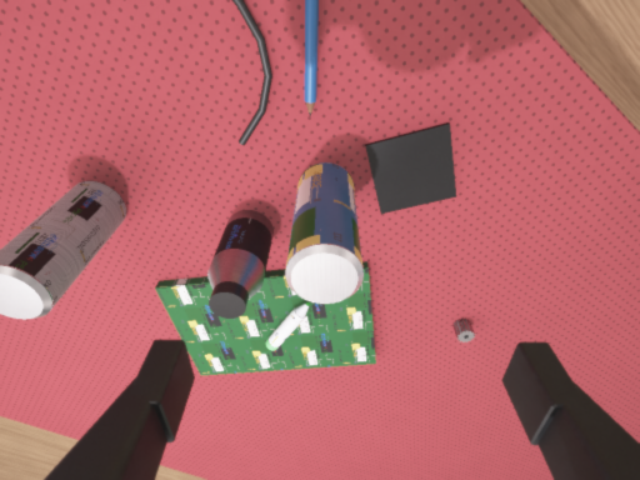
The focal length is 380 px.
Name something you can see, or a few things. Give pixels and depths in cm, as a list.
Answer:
- can (325, 236): 24.8 cm
- book (265, 313): 44.8 cm
- marker (288, 326): 43.8 cm
- bottle (239, 263): 31.6 cm
- gear (464, 330): 45.0 cm
- tile (413, 168): 34.5 cm

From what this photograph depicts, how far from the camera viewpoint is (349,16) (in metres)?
0.280

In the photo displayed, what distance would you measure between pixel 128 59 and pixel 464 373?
0.535m

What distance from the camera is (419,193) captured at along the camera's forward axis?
0.360 m

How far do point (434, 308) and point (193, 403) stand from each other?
39.7cm

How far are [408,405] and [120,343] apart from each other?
0.424m

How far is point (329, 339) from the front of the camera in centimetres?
47.3

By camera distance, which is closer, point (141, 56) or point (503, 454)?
point (141, 56)

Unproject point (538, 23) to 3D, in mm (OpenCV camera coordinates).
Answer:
(162, -161, 281)

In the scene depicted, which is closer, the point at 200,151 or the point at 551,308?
the point at 200,151

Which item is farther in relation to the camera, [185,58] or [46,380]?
[46,380]

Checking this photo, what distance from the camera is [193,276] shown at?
1.422 feet

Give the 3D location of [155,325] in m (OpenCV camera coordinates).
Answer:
(-0.210, 0.109, 0.483)

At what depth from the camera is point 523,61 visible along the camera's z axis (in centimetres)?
29.6

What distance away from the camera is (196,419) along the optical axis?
24.14 inches

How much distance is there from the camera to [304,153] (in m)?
0.343

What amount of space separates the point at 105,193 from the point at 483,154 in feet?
1.148

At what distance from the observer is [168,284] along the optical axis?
0.430 metres
